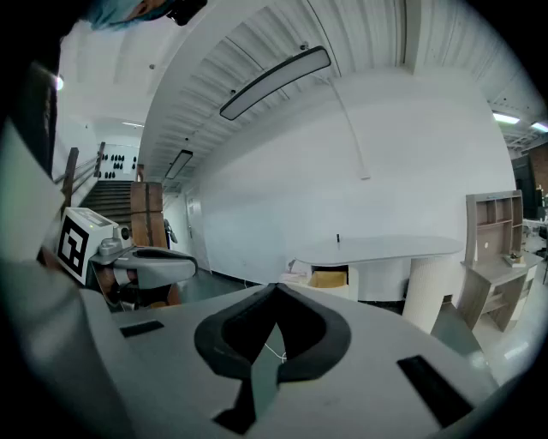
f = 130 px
Q1. Which is the more distant of point (x=345, y=130) and the table near (x=376, y=251)? Reply in plain English.
A1. In this photo, of point (x=345, y=130) and the table near (x=376, y=251), the more distant one is point (x=345, y=130).

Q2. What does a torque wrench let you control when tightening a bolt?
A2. It lets you control how much turning force is applied to the bolt.

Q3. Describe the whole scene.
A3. This is a wide, fisheye view of a bright indoor room with a large white wall and a ribbed white ceiling with long hanging lights. There is furniture along the wall and on the right, and stairs on the left. Part of the gripper fills the bottom of the view, and the corners of the picture are dark.

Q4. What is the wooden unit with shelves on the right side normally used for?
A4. It is normally used as a desk, with shelves for storing books and other small things.

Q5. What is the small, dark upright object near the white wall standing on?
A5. It is standing on the white table with the rounded end.

Q6. From the camera's point of view, which is nearer: point (x=233, y=243) or point (x=266, y=222)? Reply in plain English.
A6. Checking point (x=233, y=243) against point (x=266, y=222), the one with less depth is point (x=266, y=222).

